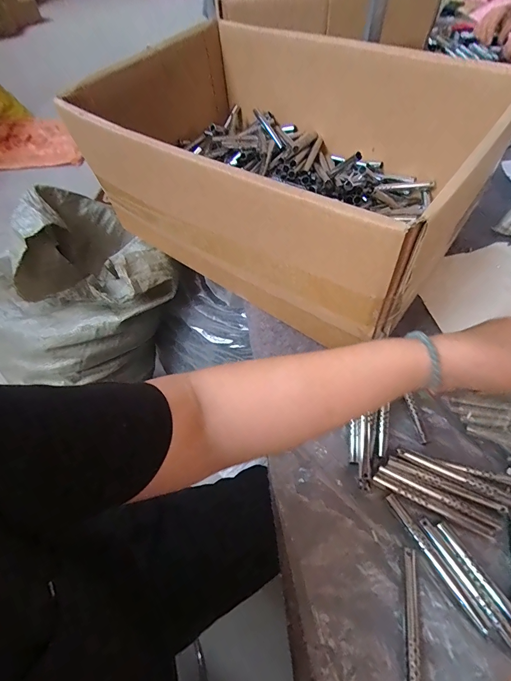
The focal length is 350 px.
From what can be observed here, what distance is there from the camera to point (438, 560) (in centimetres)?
31.2

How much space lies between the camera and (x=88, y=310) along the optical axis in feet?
2.077

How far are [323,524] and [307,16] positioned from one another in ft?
3.088

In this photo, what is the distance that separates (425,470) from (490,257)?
368 mm

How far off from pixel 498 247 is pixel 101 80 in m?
0.634

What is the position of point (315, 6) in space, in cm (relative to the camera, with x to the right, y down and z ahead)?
(12.4, -69.7, 70.1)

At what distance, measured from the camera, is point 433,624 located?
289 mm

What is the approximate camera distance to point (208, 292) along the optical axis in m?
0.644

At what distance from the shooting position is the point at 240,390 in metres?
0.279

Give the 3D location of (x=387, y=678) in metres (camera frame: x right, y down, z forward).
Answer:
(0.098, 0.252, 0.272)

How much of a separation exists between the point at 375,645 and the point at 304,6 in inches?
40.45

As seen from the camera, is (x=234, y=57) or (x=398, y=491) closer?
(x=398, y=491)

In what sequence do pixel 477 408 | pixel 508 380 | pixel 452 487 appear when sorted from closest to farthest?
pixel 508 380 < pixel 452 487 < pixel 477 408

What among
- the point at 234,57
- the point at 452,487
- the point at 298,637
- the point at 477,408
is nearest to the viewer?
the point at 298,637

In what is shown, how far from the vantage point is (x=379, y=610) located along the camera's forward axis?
0.978ft

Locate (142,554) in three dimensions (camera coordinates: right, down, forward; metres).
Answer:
(-0.146, 0.275, 0.463)

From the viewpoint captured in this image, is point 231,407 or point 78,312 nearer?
point 231,407

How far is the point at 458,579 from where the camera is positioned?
11.98 inches

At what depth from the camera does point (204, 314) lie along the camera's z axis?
2.167 feet

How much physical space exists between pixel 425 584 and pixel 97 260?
0.734 metres

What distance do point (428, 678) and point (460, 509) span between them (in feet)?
0.420

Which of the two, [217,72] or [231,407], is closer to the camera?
[231,407]

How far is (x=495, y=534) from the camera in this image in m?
0.319
